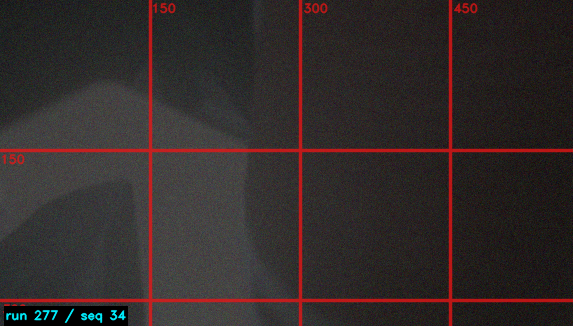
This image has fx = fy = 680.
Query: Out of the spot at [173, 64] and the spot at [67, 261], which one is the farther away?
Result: the spot at [173, 64]
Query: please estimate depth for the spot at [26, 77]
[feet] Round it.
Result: about 4 feet
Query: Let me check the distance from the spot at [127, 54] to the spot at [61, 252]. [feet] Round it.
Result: about 5 feet
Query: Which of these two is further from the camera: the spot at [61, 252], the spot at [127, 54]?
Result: the spot at [127, 54]
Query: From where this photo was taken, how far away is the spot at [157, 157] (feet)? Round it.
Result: about 2 feet
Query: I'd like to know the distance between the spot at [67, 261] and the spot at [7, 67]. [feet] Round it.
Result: about 4 feet
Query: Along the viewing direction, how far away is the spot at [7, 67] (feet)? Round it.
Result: about 4 feet
